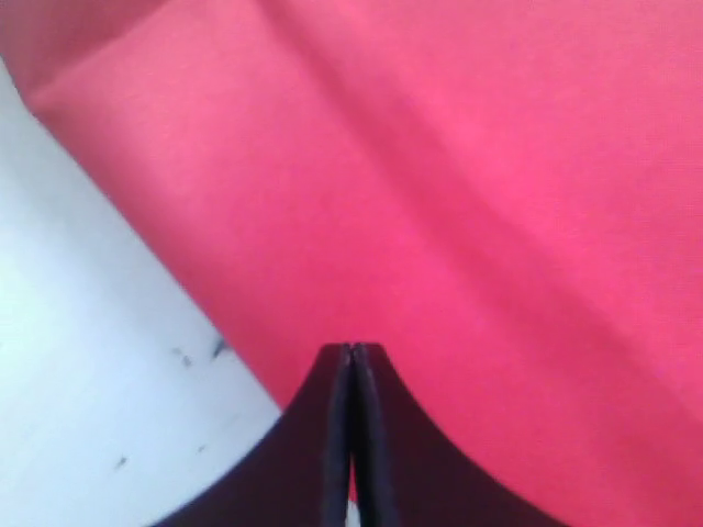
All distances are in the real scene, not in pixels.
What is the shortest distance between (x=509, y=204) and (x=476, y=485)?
0.109m

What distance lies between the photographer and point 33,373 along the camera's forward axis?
19.4 centimetres

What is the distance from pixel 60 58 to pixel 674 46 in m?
0.203

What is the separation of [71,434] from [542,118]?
187mm

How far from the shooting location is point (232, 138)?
185 mm

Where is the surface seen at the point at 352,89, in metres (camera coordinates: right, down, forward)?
(0.001, -0.049, 0.176)

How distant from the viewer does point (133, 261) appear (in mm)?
192

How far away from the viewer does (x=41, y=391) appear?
0.193 metres

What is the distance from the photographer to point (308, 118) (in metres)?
0.180

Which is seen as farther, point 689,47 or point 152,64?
point 152,64

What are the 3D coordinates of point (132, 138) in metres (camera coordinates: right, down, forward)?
(-0.077, -0.035, 0.192)

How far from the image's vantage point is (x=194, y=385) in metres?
0.181

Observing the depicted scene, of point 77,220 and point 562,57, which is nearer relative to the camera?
point 562,57

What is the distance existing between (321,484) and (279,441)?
0.013 m

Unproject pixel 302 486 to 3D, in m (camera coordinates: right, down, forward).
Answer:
(-0.006, 0.030, 0.066)

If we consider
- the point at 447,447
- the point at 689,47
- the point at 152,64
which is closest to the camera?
the point at 447,447

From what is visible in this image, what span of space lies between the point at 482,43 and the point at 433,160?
39 mm

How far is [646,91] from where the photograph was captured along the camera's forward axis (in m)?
0.156

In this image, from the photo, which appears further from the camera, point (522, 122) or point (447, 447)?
point (522, 122)

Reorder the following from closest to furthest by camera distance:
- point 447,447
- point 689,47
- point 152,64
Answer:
point 447,447 → point 689,47 → point 152,64

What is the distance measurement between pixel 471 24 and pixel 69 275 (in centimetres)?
16.2

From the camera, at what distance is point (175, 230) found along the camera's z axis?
0.610 ft

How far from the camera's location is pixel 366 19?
0.578 ft
